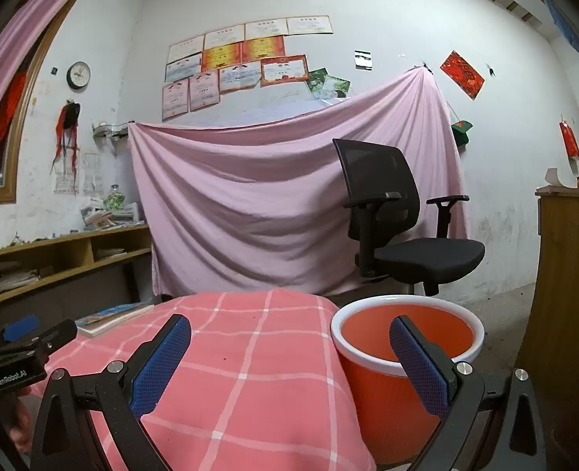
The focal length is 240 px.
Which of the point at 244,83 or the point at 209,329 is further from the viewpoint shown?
the point at 244,83

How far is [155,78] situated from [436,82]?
1.912 metres

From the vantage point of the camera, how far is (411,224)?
43.35 inches

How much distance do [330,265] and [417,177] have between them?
0.677 meters

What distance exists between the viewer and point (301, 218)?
46.76 inches

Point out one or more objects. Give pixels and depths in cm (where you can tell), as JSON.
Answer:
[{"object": "wooden cabinet", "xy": [566, 298]}, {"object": "hanging pink sheet", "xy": [290, 205], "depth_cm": 119.4}, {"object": "bin", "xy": [371, 380], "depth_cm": 27.0}, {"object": "black office chair", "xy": [402, 220], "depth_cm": 109.5}]

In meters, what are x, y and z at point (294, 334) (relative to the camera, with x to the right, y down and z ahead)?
(0.008, 0.150, 0.341)

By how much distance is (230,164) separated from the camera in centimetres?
121.1

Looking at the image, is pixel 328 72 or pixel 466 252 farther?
pixel 328 72

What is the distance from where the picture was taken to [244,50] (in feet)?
3.894

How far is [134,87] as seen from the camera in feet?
4.089

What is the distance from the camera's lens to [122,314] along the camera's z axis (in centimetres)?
41.9

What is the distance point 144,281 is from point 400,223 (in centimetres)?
158.8

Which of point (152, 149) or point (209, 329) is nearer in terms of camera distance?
point (209, 329)

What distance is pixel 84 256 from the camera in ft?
2.443

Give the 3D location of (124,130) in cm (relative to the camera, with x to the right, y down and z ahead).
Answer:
(-108.9, -71.5, 119.9)

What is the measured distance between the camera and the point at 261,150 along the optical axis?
1.193 metres

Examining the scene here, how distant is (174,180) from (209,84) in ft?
2.150
